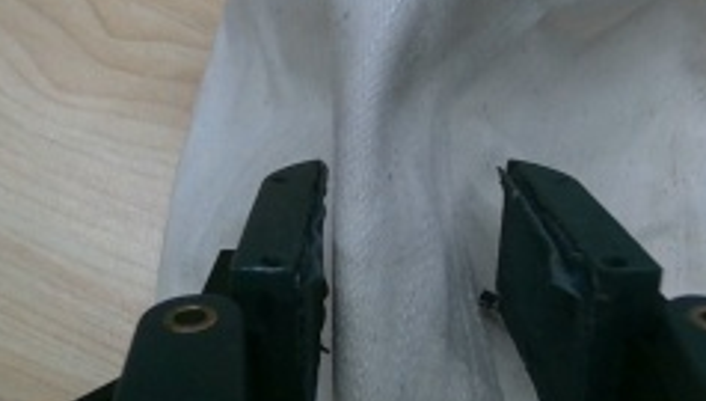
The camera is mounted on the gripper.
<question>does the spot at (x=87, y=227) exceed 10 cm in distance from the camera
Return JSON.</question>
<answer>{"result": true}</answer>
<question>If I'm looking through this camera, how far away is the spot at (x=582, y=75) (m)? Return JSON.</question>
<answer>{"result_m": 0.153}</answer>
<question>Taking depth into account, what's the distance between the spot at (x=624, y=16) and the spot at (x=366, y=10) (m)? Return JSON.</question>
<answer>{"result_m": 0.082}</answer>
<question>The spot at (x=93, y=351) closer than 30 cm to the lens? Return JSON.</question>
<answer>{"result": true}</answer>
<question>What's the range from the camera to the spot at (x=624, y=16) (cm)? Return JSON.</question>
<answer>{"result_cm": 14.5}</answer>
